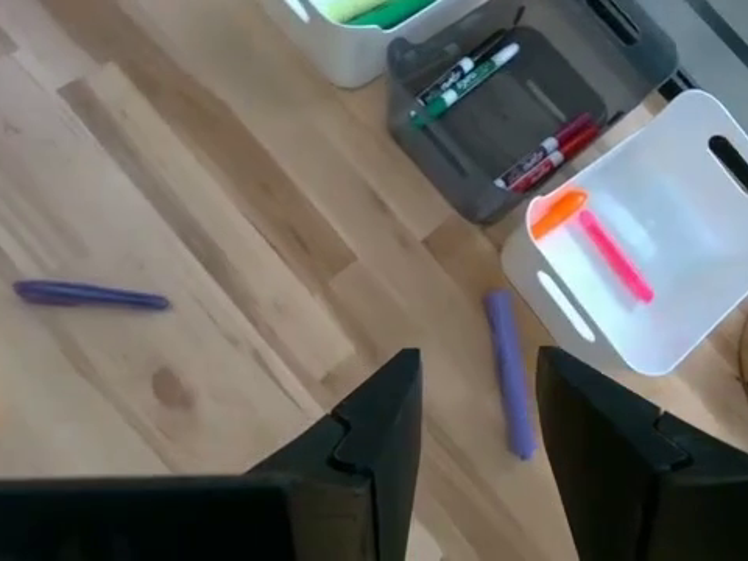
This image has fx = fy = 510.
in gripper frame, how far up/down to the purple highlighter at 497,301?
92 mm down
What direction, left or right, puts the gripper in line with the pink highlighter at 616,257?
right
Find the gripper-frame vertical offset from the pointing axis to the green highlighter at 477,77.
66 mm up
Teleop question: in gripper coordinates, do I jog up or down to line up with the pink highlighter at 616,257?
down
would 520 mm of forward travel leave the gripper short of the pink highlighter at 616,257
no
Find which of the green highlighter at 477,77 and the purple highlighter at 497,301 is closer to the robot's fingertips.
the purple highlighter
